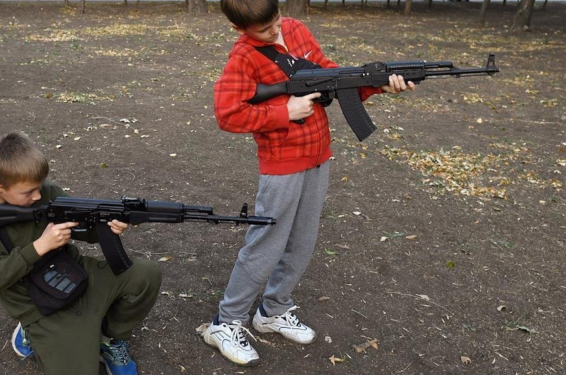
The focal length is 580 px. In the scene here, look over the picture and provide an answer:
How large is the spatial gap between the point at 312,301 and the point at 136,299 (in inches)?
59.3

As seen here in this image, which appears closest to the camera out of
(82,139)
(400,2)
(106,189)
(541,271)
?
(541,271)

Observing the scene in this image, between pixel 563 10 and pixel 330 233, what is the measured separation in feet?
126

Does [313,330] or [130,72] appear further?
[130,72]

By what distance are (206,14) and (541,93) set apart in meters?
17.1

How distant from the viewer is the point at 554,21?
97.4 ft

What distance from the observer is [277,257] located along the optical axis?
349 cm

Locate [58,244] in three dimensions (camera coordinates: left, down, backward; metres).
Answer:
(1.16, 0.30, -3.00)

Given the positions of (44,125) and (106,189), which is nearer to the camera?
(106,189)

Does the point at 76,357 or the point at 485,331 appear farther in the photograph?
the point at 485,331

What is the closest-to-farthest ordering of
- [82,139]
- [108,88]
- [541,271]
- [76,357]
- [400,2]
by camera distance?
[76,357], [541,271], [82,139], [108,88], [400,2]

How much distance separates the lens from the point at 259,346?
384 centimetres

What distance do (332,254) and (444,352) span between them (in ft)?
4.86

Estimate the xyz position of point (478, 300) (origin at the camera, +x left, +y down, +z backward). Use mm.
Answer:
(-1516, 881, -4553)

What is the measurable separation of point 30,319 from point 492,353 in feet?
9.56

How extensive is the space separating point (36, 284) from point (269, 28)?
1852mm

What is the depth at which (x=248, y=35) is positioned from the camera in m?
3.15

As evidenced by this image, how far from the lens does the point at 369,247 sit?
5322 millimetres

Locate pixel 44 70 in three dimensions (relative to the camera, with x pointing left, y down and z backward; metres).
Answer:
(5.14, -2.53, -12.51)

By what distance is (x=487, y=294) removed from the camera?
465 cm

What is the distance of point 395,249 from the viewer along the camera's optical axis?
531 centimetres

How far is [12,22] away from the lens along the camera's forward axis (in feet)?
67.4

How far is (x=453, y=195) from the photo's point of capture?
21.9ft
